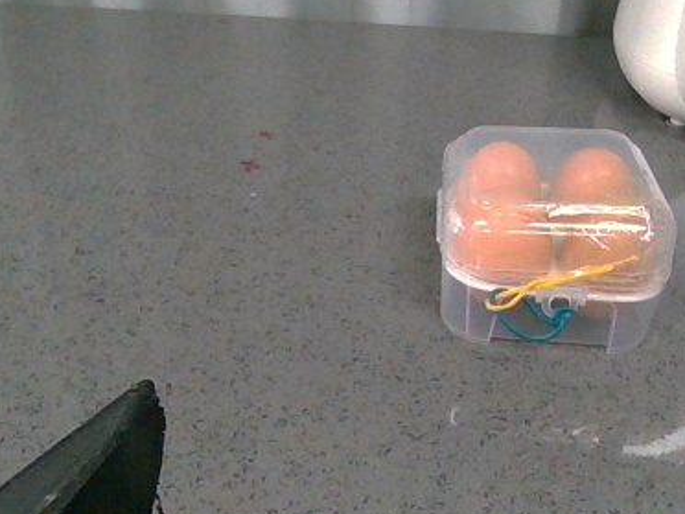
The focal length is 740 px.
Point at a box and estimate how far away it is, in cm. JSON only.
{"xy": [555, 233], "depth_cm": 30.3}
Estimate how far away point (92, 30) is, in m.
0.699
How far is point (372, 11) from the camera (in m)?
0.739
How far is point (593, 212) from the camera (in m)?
0.300
